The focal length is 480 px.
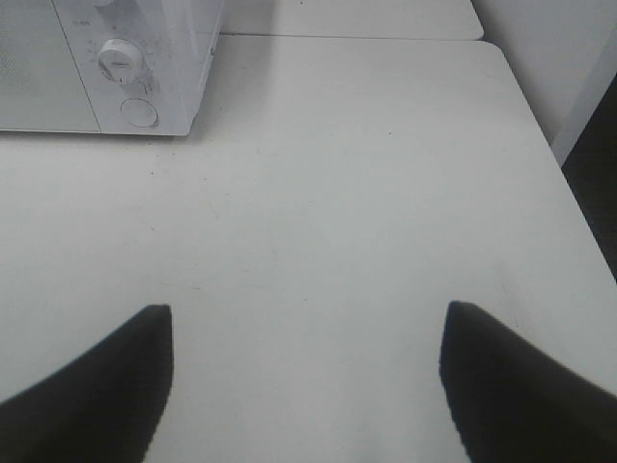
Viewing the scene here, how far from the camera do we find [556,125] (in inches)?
22.57

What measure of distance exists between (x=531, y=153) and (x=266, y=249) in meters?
0.321

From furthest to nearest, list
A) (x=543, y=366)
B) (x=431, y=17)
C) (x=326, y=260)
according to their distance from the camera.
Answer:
(x=431, y=17), (x=326, y=260), (x=543, y=366)

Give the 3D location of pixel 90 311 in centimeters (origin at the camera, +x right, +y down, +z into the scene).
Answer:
(-17.7, 6.5, 39.7)

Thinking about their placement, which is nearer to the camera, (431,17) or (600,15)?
(600,15)

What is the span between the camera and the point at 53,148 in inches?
20.49

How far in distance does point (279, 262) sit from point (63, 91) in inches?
10.85

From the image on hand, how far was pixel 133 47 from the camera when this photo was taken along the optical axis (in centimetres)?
43.4

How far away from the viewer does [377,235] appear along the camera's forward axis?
45.6 cm

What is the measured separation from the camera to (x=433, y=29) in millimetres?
710

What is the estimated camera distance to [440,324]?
0.398 meters

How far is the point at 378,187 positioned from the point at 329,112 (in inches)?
5.24

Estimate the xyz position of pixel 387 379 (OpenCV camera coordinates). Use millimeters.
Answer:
(59, 110, 367)

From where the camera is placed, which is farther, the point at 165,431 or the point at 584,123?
the point at 584,123

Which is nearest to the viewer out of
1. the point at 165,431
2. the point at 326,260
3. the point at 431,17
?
the point at 165,431

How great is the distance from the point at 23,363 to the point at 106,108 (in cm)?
25.4

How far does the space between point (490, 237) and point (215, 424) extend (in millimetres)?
293

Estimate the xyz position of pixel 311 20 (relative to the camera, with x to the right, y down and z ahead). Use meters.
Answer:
(0.004, -0.317, 0.716)

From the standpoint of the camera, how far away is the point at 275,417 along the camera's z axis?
0.347 m

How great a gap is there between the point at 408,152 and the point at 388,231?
121 millimetres

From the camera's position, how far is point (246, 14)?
2.366ft

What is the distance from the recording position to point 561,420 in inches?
2.87

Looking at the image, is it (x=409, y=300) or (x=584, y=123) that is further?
(x=584, y=123)
